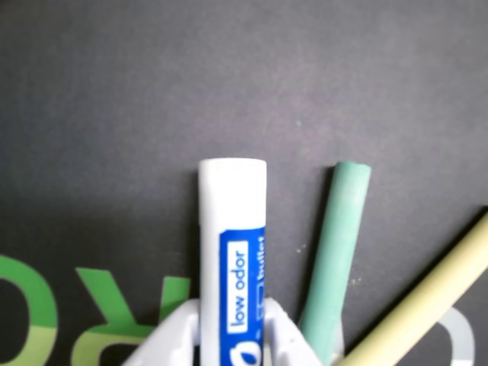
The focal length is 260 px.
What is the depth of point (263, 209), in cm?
6.8
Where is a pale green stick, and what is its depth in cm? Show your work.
Position in the image: (335, 252)
Endpoints: (315, 258), (350, 266)
Span in the image = sqrt((350 - 315)^2 + (266 - 258)^2) = 36 px
Actual span ≈ 1.0 cm
Depth = focal length * actual span / span in the image = 260 * 1.0 / 36 = 7.2 cm
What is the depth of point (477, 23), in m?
0.087
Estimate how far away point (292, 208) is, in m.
0.084
